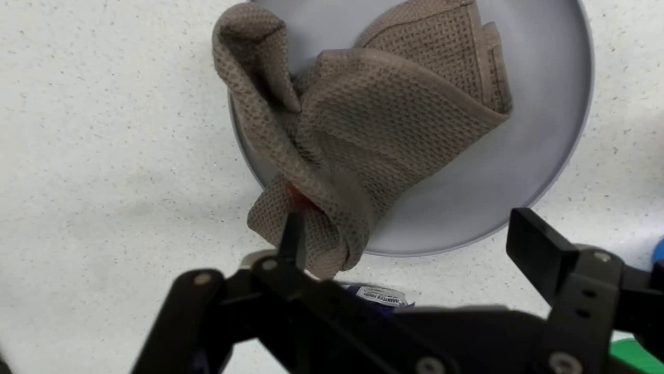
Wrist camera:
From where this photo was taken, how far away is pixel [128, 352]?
0.455 metres
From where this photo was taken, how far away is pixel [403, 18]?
0.267 metres
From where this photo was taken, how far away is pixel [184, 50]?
0.299 metres
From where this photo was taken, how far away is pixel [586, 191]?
0.307 metres
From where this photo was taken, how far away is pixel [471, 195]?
0.315 metres
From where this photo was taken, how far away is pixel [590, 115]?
0.283 metres
